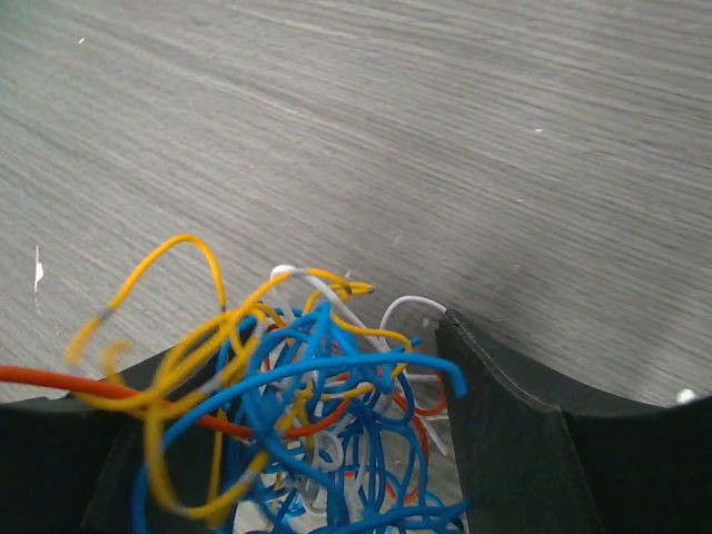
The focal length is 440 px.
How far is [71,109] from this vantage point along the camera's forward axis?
9.03 inches

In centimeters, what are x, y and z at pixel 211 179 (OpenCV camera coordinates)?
(-6.5, -3.9, 19.3)

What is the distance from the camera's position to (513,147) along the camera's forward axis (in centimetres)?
15.4

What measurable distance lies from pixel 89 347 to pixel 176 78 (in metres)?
0.134

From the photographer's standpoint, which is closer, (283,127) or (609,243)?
(609,243)

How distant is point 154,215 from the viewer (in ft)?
0.659

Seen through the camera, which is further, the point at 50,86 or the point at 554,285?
the point at 50,86

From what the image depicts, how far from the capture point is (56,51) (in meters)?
0.240

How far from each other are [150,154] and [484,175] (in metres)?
0.155

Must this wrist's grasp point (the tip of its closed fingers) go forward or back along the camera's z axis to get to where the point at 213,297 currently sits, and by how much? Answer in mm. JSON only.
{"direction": "forward", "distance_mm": 35}

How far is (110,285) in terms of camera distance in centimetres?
20.3

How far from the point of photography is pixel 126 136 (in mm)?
214

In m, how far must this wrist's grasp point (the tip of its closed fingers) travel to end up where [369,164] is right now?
0.062

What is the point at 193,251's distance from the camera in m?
0.191

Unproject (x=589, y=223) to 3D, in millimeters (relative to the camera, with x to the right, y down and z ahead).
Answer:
(76, -14, 143)

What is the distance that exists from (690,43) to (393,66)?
0.100 m

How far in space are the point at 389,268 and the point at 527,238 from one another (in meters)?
0.049

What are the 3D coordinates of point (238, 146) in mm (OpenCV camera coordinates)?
(-52, -53, 191)

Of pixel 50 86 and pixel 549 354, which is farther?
pixel 50 86

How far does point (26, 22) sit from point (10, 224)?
0.121 metres

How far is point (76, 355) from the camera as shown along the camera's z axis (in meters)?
0.203

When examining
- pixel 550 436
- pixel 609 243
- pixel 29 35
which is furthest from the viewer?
pixel 29 35

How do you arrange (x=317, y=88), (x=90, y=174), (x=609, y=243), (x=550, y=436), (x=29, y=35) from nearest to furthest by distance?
1. (x=550, y=436)
2. (x=609, y=243)
3. (x=317, y=88)
4. (x=90, y=174)
5. (x=29, y=35)

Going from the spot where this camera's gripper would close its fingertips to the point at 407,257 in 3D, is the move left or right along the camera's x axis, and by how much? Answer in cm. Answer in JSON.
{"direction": "right", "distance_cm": 2.1}

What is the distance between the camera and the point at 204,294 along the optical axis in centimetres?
18.6

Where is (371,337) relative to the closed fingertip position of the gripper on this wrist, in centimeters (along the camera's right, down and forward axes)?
(0.7, 0.7, 0.4)

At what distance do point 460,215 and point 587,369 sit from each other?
0.215ft
